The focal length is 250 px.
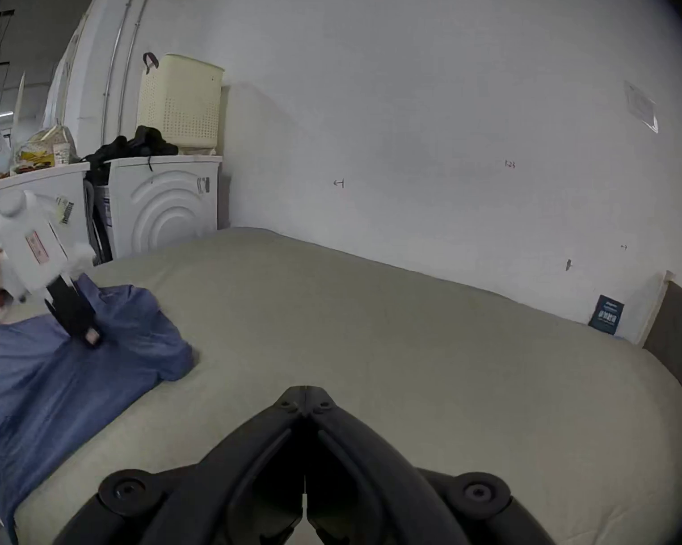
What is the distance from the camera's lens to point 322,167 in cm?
101.7

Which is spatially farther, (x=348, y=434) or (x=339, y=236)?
(x=339, y=236)

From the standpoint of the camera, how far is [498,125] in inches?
27.71

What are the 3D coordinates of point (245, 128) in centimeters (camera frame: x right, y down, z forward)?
(-46.9, -74.3, 110.1)

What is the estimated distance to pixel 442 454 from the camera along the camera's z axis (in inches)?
9.85

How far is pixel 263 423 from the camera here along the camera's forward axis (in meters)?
0.074

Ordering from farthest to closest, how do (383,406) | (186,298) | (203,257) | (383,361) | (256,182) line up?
(256,182), (203,257), (186,298), (383,361), (383,406)

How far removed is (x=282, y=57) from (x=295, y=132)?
1.392 ft

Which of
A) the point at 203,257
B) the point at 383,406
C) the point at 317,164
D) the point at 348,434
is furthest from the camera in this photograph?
the point at 317,164

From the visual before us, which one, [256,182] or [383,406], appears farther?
[256,182]

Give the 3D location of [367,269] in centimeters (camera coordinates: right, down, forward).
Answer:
(9.1, -1.2, 88.4)

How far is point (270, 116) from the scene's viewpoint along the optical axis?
1.032 metres

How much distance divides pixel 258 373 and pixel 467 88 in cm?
107.0

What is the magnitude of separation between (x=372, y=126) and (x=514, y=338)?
0.865m

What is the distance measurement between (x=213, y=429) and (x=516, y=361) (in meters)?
0.574

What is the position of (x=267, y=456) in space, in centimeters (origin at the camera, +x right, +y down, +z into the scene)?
(-2.0, 5.3, 5.9)

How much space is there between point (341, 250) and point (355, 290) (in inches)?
16.68

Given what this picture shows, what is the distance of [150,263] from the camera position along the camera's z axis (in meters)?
0.628

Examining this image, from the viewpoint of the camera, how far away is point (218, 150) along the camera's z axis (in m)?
1.190

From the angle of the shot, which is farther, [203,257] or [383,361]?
[203,257]

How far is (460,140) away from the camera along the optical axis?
2.556 feet

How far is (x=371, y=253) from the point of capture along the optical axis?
1.039 metres

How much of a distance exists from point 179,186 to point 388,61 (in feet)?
3.299
